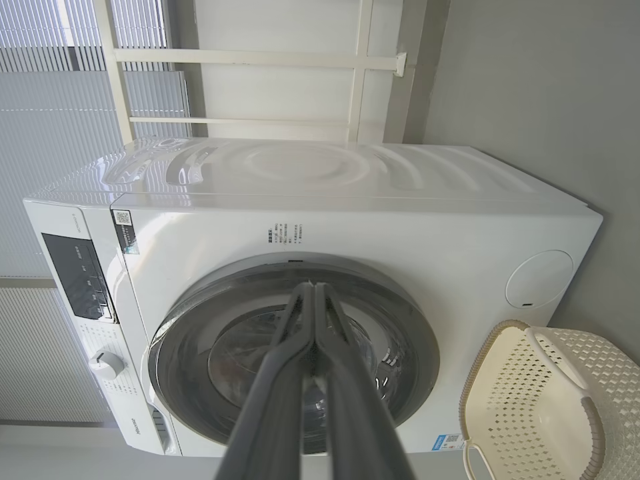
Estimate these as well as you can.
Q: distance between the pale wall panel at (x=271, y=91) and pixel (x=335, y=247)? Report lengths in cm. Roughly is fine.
approximately 87 centimeters
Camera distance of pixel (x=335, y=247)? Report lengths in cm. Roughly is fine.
approximately 43 centimeters
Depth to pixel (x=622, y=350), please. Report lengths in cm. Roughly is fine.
approximately 43 centimeters
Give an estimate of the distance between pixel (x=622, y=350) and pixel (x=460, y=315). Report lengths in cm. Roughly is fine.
approximately 20 centimeters
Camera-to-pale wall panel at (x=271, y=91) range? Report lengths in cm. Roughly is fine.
approximately 110 centimeters
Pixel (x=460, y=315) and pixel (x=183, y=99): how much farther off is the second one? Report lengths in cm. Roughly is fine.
approximately 59 centimeters
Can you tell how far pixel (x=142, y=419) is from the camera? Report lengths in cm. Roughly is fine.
approximately 59 centimeters
